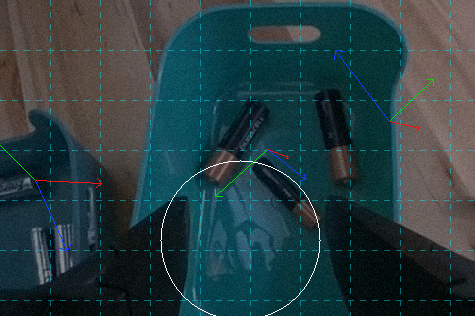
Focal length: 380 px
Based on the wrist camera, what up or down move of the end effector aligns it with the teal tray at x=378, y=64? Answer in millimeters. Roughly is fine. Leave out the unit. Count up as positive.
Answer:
+31
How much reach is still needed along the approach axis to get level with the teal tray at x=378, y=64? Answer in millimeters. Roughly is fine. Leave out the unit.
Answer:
78
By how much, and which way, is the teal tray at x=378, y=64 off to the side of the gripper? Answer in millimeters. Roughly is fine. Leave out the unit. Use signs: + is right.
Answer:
+58
